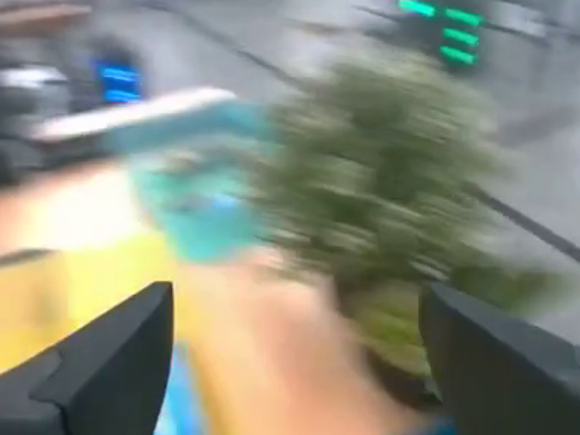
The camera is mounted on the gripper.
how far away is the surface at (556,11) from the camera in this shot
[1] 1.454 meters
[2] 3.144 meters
2

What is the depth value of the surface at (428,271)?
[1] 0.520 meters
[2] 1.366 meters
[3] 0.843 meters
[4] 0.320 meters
4

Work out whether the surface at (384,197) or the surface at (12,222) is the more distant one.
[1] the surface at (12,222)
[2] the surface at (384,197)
1

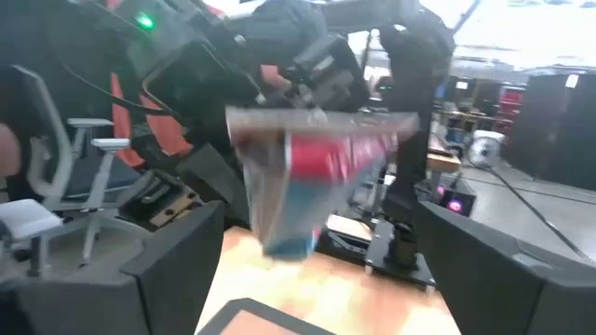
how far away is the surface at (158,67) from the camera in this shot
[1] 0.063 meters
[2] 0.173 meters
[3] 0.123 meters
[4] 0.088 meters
2

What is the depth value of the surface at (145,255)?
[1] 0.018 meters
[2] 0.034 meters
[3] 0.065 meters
3

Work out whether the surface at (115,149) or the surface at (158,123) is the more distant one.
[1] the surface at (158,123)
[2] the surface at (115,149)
2

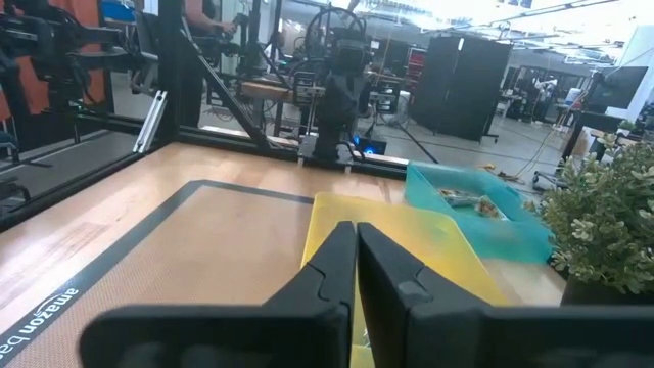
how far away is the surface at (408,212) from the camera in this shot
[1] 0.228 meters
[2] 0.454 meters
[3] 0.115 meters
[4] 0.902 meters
2

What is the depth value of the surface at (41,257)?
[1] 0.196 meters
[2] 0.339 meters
2

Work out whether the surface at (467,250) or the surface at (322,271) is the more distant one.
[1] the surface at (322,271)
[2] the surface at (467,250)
2

